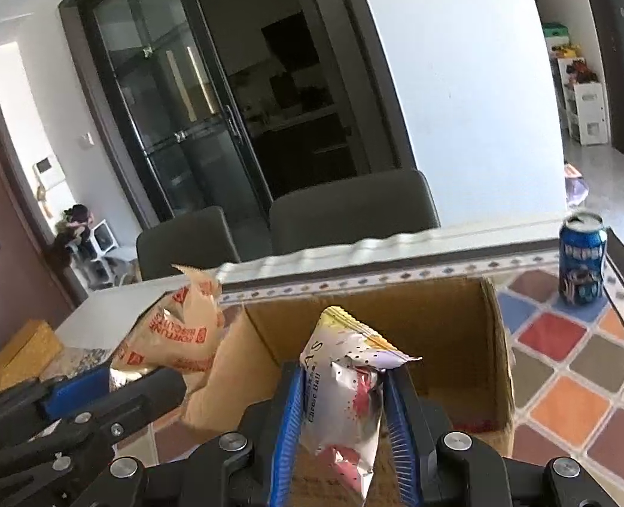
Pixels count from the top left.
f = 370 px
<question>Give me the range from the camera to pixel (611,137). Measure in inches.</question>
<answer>Pixel (611,137) appears at a camera distance of 94.6 inches.</answer>
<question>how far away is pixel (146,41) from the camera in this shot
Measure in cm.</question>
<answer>Pixel (146,41) has a depth from the camera of 152.1 centimeters.</answer>
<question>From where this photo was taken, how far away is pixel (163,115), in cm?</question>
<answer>The distance between the lens and pixel (163,115) is 173.7 centimeters.</answer>
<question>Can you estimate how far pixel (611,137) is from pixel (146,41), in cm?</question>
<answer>Pixel (611,137) lies at a distance from pixel (146,41) of about 363.2 centimeters.</answer>
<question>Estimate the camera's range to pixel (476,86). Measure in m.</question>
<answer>Along the camera's viewing axis, pixel (476,86) is 1.133 meters out.</answer>
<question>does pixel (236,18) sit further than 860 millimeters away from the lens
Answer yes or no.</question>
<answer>Yes.</answer>
